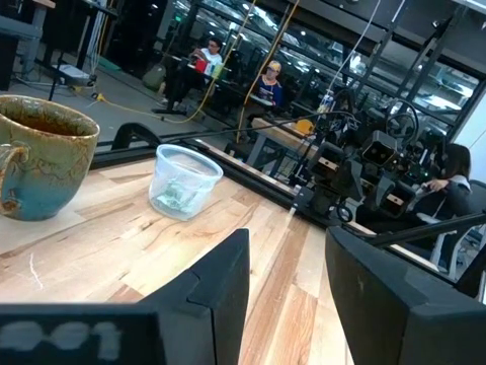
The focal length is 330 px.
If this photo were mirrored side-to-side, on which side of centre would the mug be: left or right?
Right.

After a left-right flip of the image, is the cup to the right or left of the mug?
Left.

